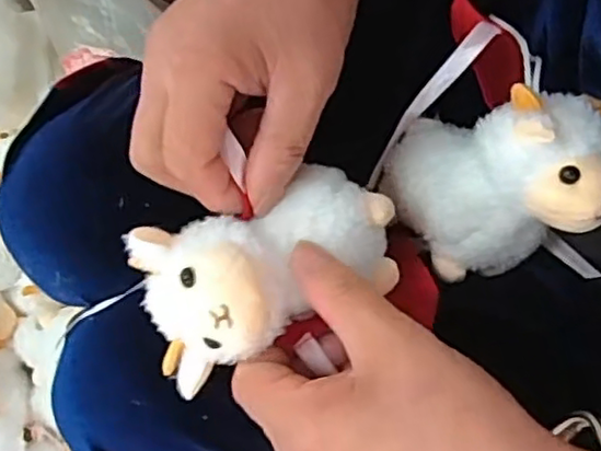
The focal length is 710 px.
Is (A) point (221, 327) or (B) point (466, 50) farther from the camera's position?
(B) point (466, 50)

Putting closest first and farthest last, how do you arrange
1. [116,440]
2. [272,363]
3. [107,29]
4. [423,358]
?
[423,358]
[272,363]
[116,440]
[107,29]

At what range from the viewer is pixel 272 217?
0.297 metres

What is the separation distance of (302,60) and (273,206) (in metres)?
0.061

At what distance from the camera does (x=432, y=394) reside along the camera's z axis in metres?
0.250

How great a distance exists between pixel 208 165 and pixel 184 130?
17 mm

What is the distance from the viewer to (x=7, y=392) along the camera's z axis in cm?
69.4

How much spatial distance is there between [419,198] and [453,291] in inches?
2.01

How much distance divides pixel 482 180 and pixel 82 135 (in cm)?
19.0

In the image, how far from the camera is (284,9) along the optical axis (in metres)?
0.268

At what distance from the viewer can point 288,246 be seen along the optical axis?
0.972 ft

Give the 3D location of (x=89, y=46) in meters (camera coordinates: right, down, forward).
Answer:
(-0.175, -0.148, 0.579)

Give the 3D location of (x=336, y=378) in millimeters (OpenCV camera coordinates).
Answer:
(14, 58, 269)

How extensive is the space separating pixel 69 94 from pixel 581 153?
0.821ft

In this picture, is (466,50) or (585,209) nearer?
(585,209)

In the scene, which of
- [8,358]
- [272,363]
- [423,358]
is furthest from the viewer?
[8,358]

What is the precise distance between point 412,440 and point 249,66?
5.83 inches

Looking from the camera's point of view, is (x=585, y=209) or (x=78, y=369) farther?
(x=78, y=369)

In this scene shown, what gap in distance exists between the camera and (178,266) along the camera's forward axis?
0.277 m

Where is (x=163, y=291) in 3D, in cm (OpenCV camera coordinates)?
(-5.5, 2.7, 28.4)

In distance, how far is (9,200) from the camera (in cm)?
34.4

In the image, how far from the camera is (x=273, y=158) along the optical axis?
0.286m

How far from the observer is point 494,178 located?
30.9 centimetres
